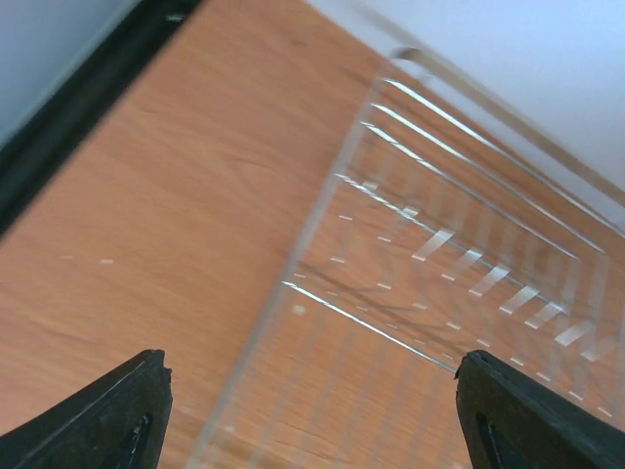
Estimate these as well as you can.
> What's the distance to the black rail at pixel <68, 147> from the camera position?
Looks like 31.3 centimeters.
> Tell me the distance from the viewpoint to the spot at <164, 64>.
Its depth is about 34.5 centimeters.
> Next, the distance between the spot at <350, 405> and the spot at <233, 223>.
Close to 18.7 centimeters.
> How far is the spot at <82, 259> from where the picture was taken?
Roughly 29.2 centimeters.
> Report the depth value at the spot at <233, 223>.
33.3 centimeters, roughly.
